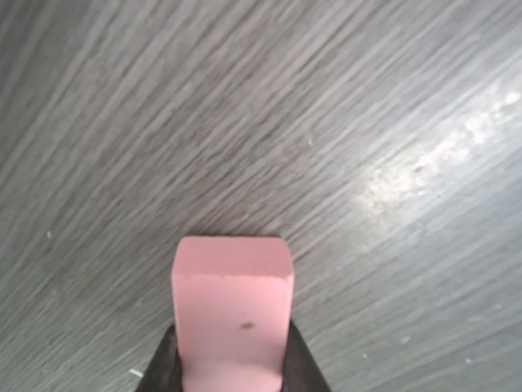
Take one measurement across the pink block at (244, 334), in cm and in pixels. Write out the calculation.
Real size ≈ 2.9 cm
Edges: (176, 333), (287, 335)
Apparent size = √((287 - 176)² + (335 - 333)²) = 111 px
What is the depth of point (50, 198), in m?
0.080
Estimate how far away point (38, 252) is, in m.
0.089
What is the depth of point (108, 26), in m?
0.062
